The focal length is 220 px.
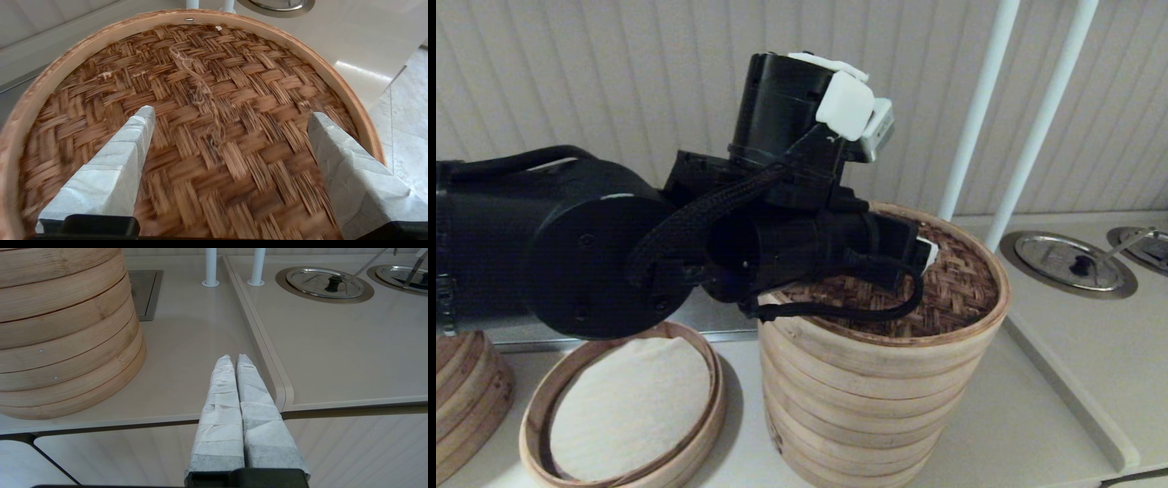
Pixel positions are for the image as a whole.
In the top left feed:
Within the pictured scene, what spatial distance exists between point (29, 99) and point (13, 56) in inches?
18.83

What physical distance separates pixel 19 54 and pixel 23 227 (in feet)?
1.80

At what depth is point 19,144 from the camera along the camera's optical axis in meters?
0.15

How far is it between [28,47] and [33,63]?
0.04m

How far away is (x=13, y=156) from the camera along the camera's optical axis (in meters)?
0.15

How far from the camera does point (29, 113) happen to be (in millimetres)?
162

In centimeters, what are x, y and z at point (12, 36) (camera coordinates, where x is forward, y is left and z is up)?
(47.4, 44.0, 18.9)

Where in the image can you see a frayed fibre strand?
[201,90]

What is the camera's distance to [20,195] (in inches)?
5.51

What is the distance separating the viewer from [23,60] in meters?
0.52

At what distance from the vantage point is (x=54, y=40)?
21.22 inches

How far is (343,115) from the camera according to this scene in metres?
0.18

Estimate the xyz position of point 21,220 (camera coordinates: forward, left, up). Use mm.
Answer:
(133, 118, -60)

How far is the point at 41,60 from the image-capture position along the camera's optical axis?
549 millimetres

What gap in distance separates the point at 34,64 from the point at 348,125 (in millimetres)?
682
